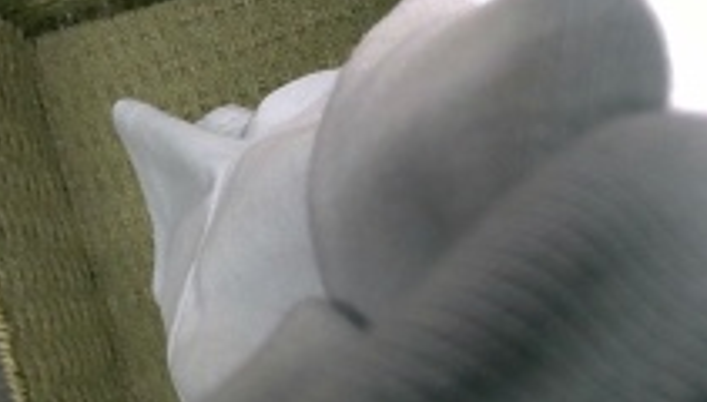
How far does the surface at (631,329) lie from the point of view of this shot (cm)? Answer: 6.1
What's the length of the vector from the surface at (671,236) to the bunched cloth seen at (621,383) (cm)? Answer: 1.4
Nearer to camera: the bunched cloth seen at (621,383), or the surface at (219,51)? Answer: bunched cloth seen at (621,383)
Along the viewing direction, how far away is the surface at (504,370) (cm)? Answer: 6.2
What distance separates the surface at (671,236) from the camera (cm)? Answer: 6.2
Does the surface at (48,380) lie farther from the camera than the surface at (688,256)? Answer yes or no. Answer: Yes.
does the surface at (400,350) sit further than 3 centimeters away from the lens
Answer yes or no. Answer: Yes.
